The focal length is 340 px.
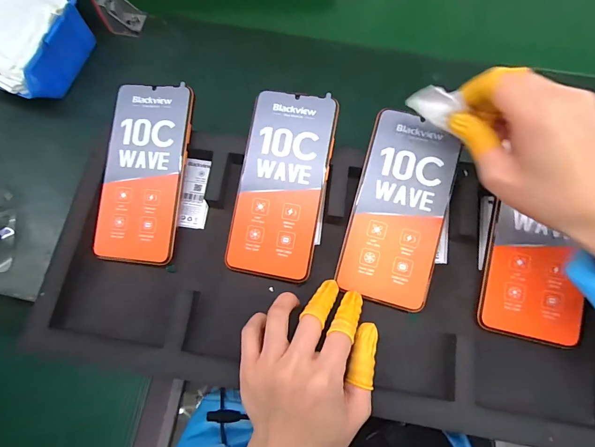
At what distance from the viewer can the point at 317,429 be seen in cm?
23.0

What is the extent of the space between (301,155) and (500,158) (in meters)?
0.151

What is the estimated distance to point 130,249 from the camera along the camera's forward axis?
300mm

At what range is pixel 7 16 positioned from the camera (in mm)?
361

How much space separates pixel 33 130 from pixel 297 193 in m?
0.334

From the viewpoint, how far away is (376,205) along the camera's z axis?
12.07 inches

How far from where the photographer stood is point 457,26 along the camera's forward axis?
2.464ft

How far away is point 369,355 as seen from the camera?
0.255m

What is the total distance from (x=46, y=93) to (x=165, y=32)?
166mm

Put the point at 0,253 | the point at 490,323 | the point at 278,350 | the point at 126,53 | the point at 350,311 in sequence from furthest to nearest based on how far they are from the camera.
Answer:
1. the point at 126,53
2. the point at 0,253
3. the point at 490,323
4. the point at 350,311
5. the point at 278,350

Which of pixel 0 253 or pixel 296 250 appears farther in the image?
pixel 0 253

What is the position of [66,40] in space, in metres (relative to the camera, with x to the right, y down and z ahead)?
(-0.265, -0.209, 0.368)

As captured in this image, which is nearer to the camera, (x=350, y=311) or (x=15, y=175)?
(x=350, y=311)

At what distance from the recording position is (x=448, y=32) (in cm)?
76.3

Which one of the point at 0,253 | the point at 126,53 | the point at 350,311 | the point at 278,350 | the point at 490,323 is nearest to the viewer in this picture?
the point at 278,350

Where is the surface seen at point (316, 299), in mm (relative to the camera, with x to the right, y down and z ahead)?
(14, 60, 272)

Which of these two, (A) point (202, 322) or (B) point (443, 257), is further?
(B) point (443, 257)

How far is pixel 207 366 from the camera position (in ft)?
0.911

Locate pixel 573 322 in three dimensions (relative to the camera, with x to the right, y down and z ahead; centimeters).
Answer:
(22.1, 8.0, 29.1)

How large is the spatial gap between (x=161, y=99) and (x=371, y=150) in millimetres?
202

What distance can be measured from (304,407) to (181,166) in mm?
224

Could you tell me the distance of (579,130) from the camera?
0.213 m

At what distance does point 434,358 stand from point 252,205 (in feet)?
0.668
